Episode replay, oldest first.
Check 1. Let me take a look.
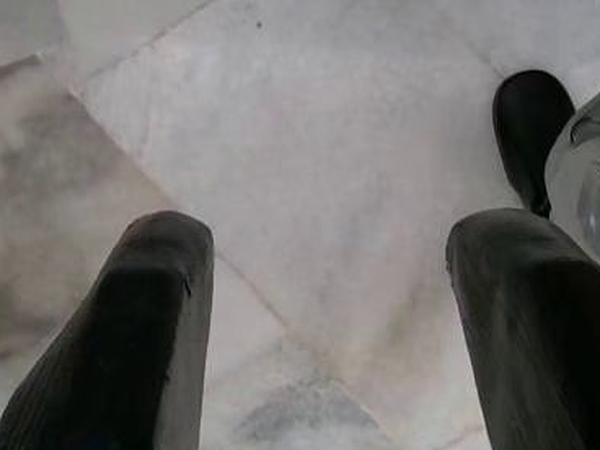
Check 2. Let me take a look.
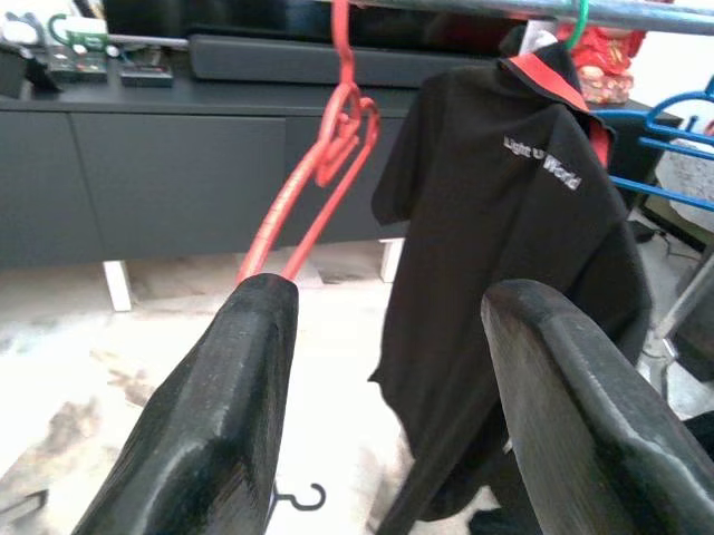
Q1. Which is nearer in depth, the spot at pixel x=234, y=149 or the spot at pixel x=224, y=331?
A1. the spot at pixel x=224, y=331

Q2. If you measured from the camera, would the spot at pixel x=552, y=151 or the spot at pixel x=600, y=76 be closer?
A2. the spot at pixel x=552, y=151

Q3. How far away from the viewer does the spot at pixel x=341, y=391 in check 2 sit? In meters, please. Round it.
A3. 1.03 meters

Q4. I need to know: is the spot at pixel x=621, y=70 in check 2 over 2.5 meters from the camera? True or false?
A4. false

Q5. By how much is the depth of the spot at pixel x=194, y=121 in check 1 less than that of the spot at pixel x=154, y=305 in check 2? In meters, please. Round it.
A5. 0.50 meters

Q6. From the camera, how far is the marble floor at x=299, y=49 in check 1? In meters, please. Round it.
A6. 0.62 meters

